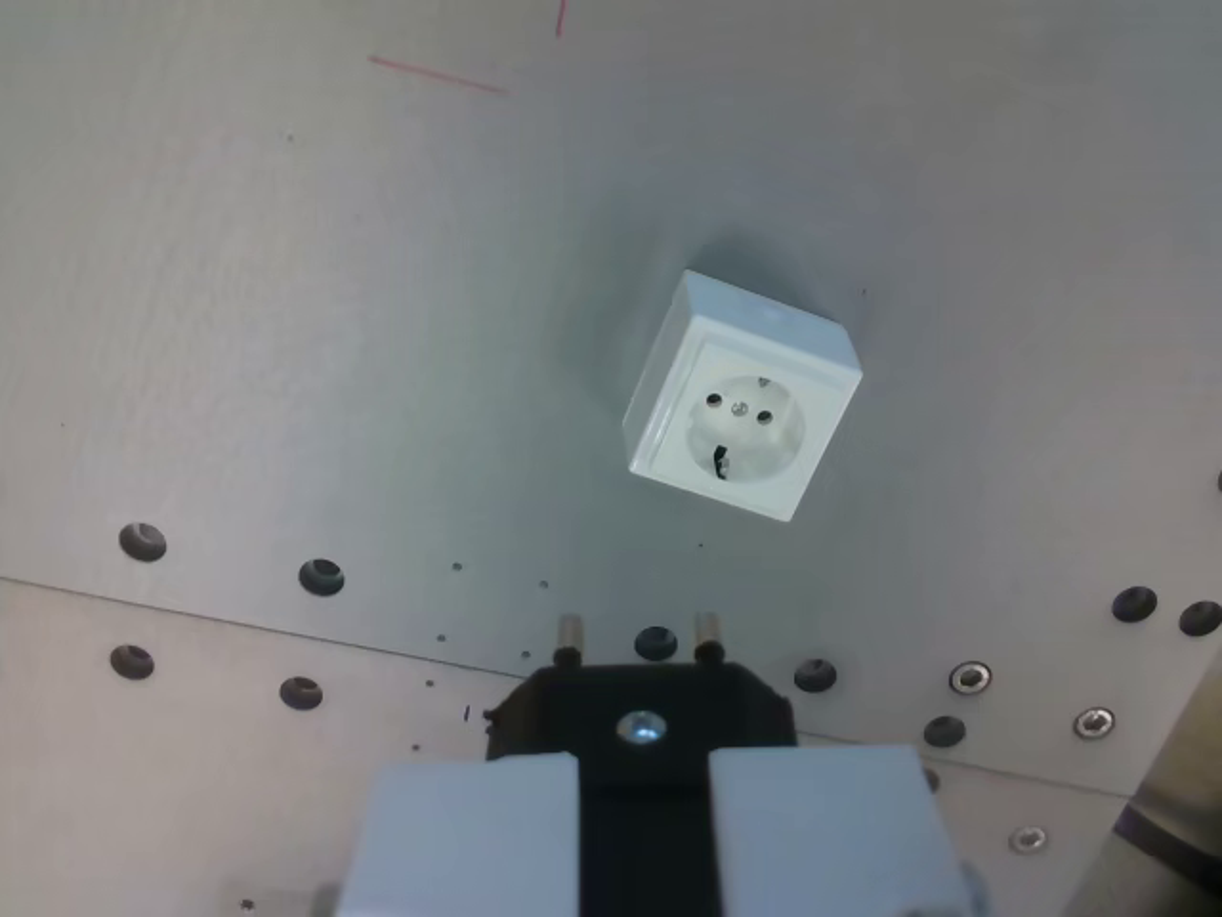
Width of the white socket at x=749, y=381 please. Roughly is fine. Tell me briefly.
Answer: Approximately 0.07 m.
